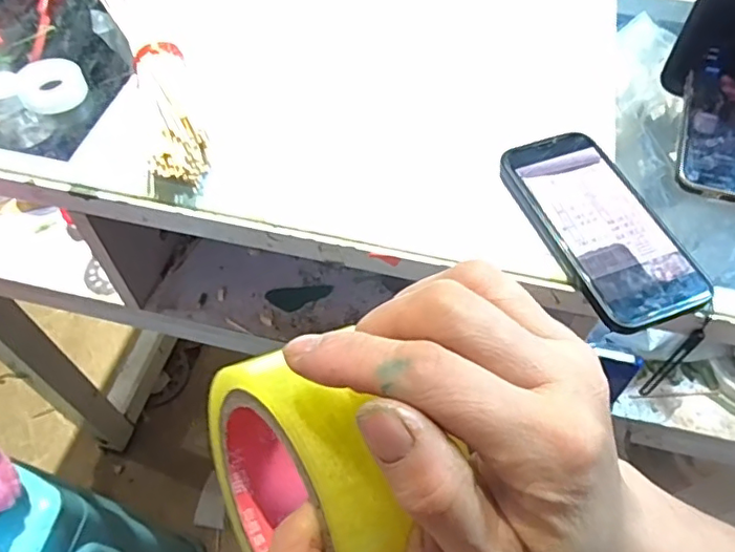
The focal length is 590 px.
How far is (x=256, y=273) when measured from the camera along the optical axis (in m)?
0.590

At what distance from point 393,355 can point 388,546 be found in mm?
59

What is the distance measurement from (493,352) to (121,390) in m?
1.084

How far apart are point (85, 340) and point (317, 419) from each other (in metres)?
1.176

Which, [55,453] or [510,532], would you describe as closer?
[510,532]

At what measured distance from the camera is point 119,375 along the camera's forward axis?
3.727ft

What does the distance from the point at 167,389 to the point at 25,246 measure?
592 millimetres

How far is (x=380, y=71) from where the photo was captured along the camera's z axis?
546mm

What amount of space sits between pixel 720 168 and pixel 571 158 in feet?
0.346

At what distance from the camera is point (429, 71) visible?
0.554 meters

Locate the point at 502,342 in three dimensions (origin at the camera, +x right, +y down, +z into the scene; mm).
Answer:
(35, 17, 153)

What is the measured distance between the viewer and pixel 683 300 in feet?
1.182

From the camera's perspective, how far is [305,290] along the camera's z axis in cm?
57.8

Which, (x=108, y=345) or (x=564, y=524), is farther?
(x=108, y=345)

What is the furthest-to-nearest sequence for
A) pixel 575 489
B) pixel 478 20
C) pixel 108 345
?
pixel 108 345
pixel 478 20
pixel 575 489

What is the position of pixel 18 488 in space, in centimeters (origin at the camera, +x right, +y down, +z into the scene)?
(-35.6, 21.7, 60.6)

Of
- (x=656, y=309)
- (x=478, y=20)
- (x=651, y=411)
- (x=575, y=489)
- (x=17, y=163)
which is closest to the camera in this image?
(x=575, y=489)

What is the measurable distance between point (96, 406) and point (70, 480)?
0.560ft

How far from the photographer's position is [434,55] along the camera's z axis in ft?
1.831

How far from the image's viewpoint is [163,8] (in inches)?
21.45

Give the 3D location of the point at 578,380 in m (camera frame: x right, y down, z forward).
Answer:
(0.056, 0.028, 0.156)

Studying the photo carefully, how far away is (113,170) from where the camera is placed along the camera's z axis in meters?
0.438

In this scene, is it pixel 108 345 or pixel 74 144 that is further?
pixel 108 345
